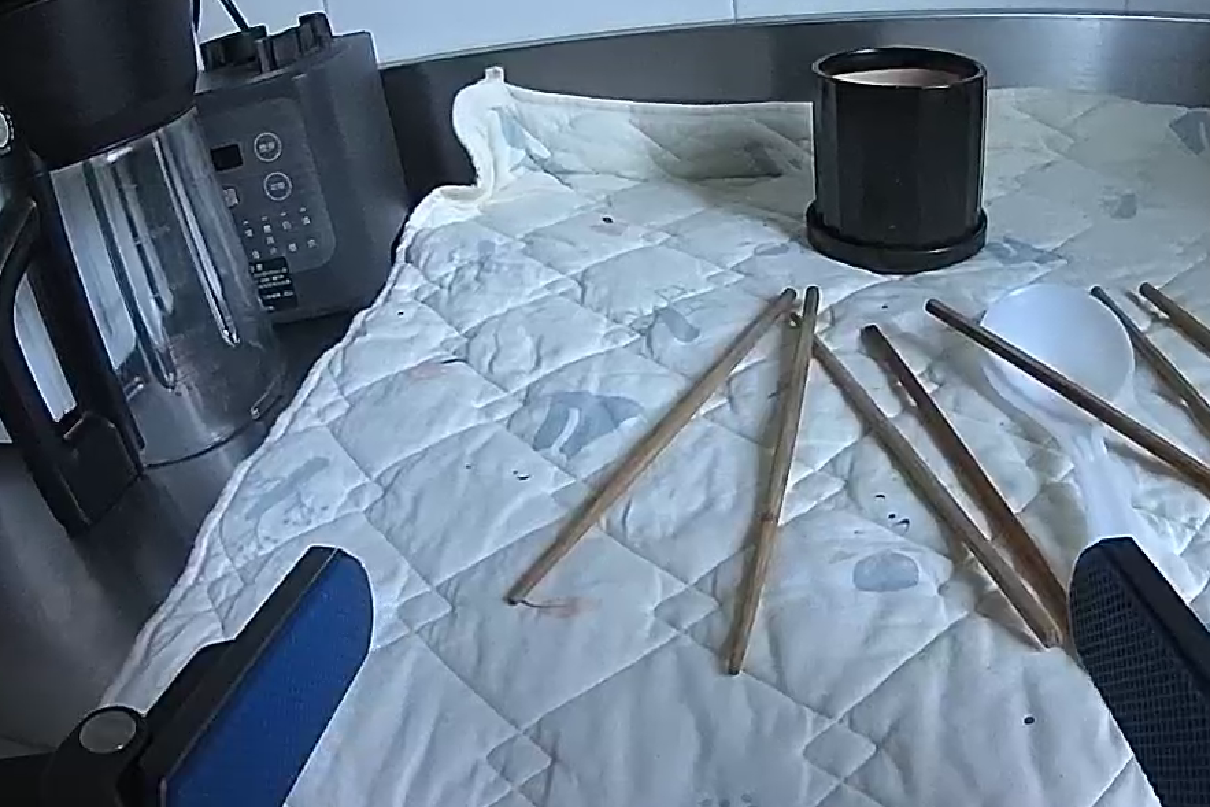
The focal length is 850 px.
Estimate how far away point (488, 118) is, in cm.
60.7
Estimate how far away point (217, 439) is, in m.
0.40
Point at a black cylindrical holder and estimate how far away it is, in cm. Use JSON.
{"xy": [898, 160], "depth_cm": 45.8}
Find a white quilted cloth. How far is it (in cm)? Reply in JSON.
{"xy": [854, 777], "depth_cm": 21.5}
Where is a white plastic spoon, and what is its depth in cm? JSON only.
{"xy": [1059, 341], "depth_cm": 38.3}
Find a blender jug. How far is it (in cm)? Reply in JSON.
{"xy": [93, 202], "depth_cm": 32.6}
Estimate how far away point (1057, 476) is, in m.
0.31
